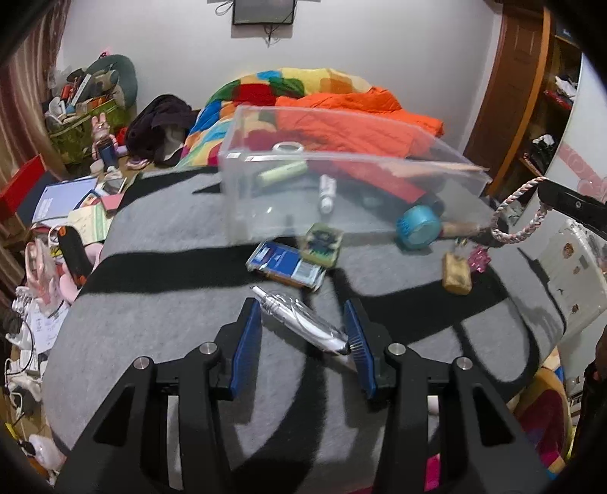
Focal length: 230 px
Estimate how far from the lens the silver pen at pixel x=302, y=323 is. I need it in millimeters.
112
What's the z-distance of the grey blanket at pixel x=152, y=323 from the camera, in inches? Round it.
5
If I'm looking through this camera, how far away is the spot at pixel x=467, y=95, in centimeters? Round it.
150
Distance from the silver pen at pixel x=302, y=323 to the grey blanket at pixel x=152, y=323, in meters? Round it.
0.10
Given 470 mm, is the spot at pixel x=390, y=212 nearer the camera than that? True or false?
True
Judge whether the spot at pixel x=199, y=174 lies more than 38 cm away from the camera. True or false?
False
